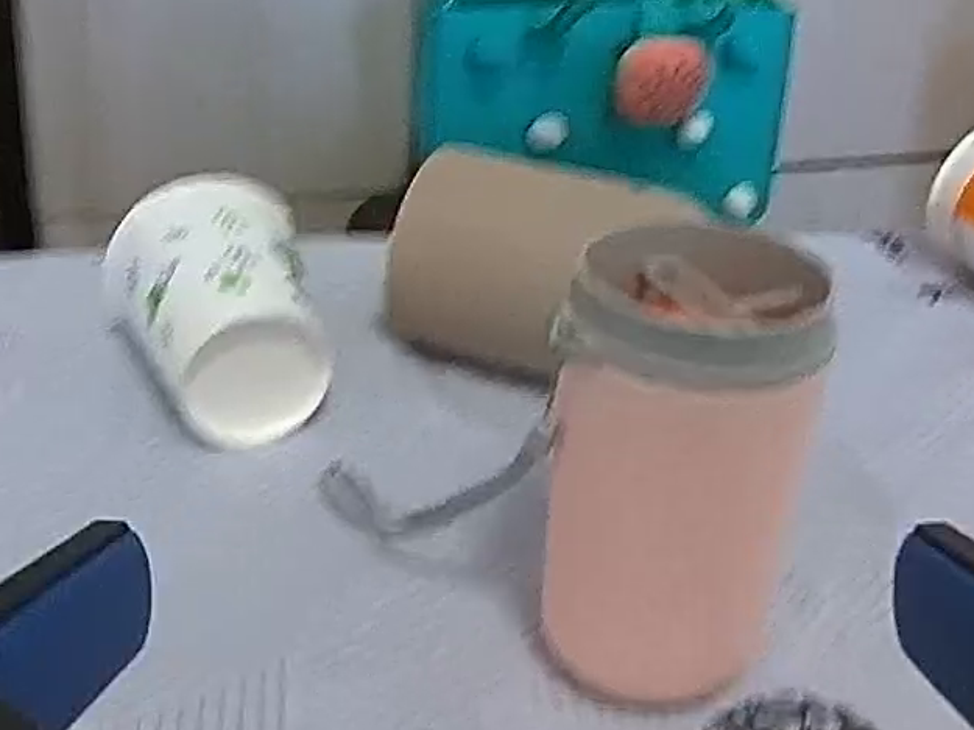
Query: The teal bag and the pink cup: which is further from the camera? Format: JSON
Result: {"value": "teal bag"}
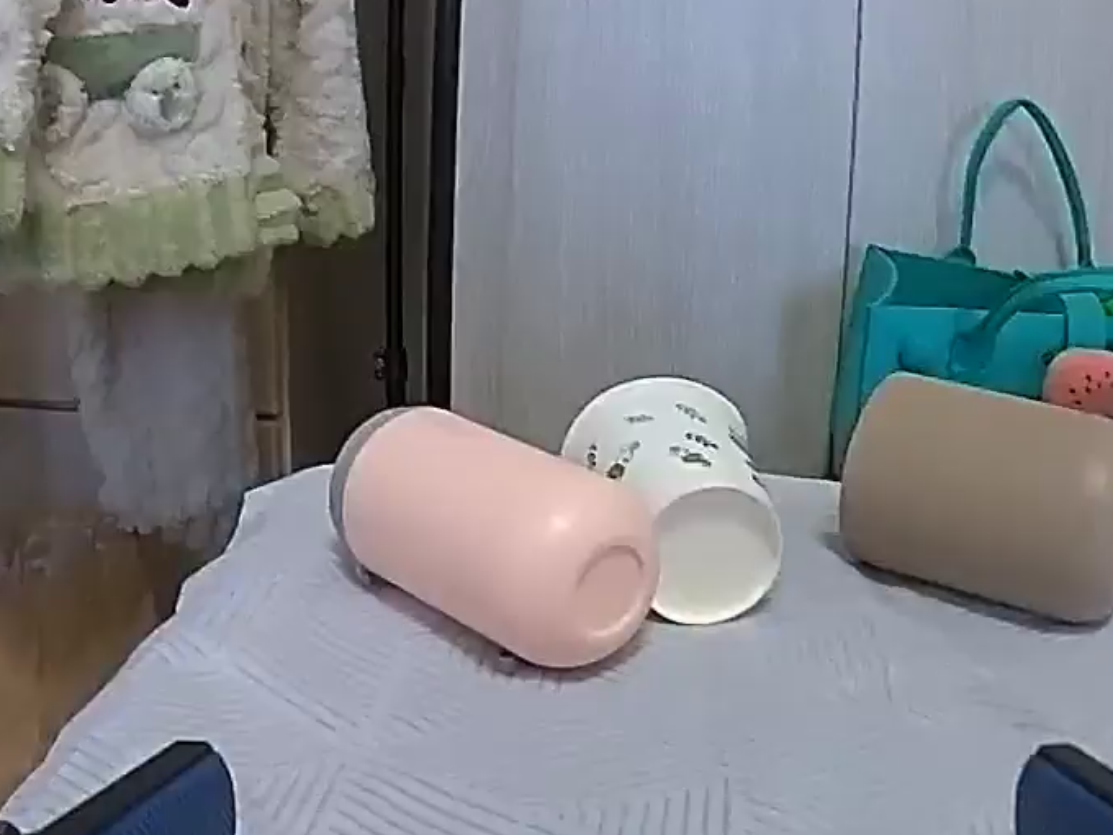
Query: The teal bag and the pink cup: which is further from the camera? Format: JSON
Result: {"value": "teal bag"}
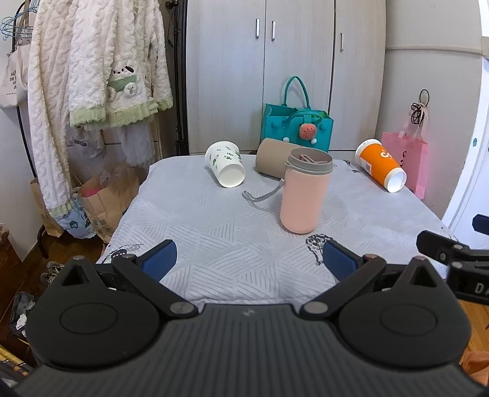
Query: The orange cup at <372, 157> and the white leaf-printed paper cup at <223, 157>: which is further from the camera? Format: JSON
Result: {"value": "orange cup"}
